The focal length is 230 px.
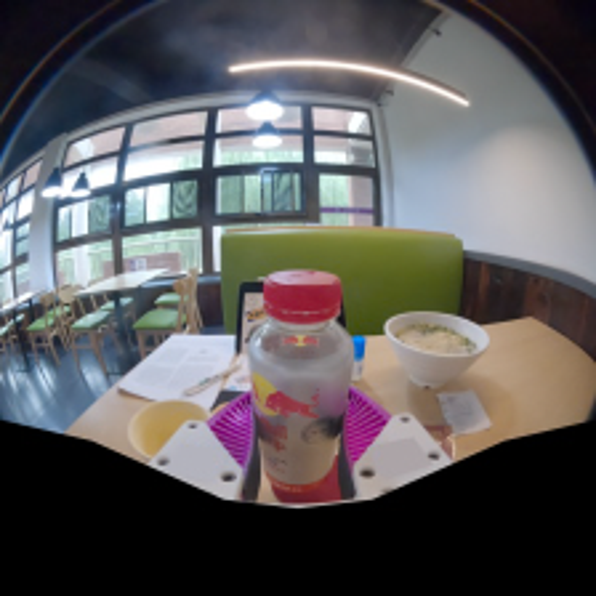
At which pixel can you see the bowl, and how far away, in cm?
[435,339], 36.3 cm

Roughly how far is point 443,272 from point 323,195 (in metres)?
2.100

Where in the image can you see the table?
(546,373)

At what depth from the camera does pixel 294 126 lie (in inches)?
96.03

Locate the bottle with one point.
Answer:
(301, 387)

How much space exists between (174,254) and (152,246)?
356 mm

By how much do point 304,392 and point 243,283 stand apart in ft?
1.581

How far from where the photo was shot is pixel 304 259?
1041mm

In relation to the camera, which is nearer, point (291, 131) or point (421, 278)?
point (421, 278)

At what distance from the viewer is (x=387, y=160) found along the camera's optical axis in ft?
8.071

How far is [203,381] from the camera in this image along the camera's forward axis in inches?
14.42

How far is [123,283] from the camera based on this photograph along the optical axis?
1.716 metres

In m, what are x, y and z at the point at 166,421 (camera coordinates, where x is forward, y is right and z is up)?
(0.186, -0.139, -0.130)

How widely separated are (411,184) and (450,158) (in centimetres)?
78.1

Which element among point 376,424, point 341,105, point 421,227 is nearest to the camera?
point 376,424

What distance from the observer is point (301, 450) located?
0.330 feet

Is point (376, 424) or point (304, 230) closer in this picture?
point (376, 424)

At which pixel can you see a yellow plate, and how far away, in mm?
(166,424), 184 mm

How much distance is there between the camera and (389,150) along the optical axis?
2.354 meters

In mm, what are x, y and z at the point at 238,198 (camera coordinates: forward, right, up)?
(2642, -762, 1224)

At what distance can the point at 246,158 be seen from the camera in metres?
2.505
